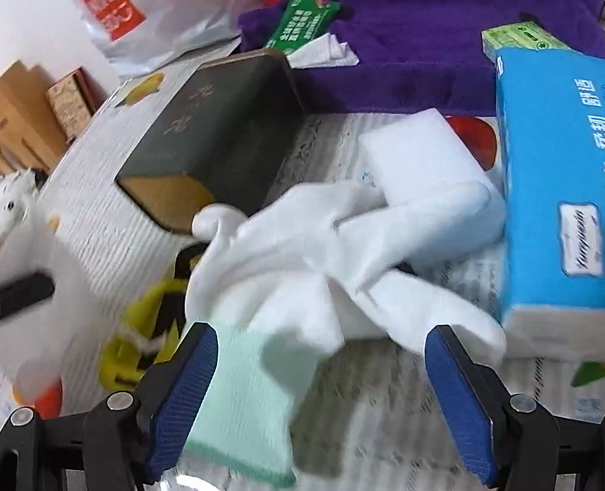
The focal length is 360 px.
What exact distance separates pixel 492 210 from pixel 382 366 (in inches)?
3.26

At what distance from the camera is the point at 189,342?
10.1cm

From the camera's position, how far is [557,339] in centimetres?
10.4

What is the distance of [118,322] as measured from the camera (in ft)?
0.72

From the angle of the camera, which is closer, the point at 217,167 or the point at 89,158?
the point at 217,167

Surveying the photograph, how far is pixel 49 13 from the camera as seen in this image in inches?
21.60

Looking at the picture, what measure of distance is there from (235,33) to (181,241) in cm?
32.2

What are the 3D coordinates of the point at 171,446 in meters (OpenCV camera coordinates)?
(-0.032, 0.049, 0.075)

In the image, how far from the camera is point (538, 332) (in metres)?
0.10

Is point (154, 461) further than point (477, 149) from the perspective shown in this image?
No

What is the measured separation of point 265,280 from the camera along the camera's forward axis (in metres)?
0.15

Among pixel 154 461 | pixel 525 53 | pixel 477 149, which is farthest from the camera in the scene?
pixel 477 149

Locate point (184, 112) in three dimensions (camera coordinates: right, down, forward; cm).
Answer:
(-7.5, -8.3, 20.9)

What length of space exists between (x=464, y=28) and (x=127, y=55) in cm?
44.6

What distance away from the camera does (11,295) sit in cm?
14.8

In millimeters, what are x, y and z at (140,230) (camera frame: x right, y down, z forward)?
(-127, -11, 264)

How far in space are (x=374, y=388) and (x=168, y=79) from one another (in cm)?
44.0

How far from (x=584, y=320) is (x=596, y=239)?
27mm

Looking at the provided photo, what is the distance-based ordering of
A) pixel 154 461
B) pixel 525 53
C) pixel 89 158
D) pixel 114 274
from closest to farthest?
1. pixel 154 461
2. pixel 525 53
3. pixel 114 274
4. pixel 89 158

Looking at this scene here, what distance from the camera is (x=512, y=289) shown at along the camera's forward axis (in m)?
0.10

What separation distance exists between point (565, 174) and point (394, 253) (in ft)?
0.24

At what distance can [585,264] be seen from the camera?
89mm

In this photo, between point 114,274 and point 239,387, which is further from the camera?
point 114,274
